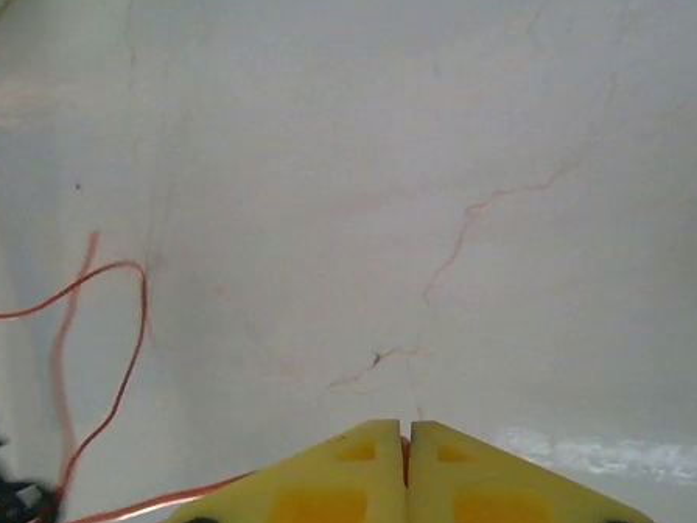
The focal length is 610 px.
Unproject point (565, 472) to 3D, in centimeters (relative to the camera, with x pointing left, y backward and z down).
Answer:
(-5.2, -14.5, 5.1)

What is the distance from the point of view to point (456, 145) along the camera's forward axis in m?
0.146

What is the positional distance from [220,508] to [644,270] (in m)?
0.093

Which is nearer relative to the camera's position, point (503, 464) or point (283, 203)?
point (503, 464)

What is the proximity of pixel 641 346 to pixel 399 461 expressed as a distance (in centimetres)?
7.2

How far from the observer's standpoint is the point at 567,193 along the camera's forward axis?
12.8 centimetres

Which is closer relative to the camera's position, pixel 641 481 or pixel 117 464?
pixel 641 481

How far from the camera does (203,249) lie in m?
0.237

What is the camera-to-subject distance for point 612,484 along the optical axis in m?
0.136

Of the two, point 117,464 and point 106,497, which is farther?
point 106,497

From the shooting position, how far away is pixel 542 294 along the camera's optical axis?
0.454 feet

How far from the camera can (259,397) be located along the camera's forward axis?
232 mm

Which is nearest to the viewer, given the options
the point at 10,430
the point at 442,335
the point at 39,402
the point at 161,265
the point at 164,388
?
the point at 442,335

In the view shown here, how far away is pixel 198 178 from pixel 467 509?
0.593ft

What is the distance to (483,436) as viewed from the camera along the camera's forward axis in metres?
0.160

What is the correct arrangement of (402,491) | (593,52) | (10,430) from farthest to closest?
1. (10,430)
2. (593,52)
3. (402,491)

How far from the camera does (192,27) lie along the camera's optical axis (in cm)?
21.1

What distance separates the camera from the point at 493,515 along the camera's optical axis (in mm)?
73

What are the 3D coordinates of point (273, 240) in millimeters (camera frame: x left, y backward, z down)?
(25, -205, -7)

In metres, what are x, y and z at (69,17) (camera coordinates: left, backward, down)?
(0.122, -0.272, -0.107)

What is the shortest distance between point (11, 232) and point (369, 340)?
293 mm

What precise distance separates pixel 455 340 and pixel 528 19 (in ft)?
0.264

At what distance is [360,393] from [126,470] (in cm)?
20.3
